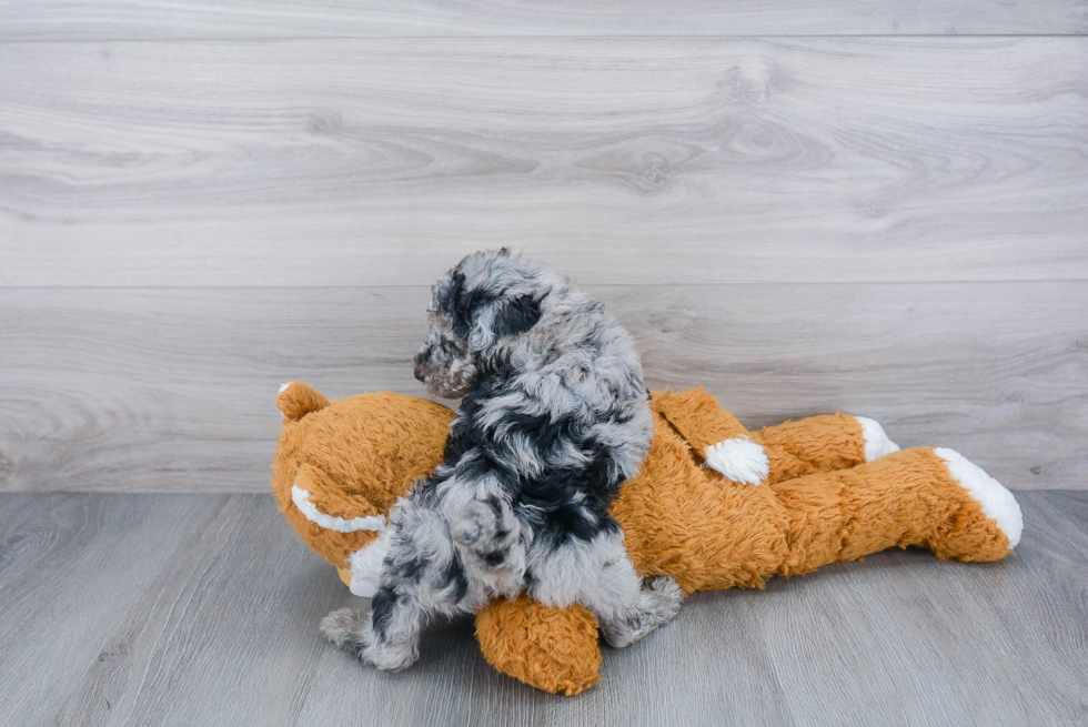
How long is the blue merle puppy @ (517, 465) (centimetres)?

Maybe 31.6 cm.

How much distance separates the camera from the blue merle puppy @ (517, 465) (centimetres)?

75.6 cm from the camera.

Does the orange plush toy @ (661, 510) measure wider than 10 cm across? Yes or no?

yes

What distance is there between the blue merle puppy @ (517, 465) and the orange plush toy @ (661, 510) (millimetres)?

Estimated: 162 mm.

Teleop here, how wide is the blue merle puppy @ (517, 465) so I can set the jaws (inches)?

Somewhere near 5.2 in.

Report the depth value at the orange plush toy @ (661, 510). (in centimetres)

The orange plush toy @ (661, 510) sits about 85.6 cm away.

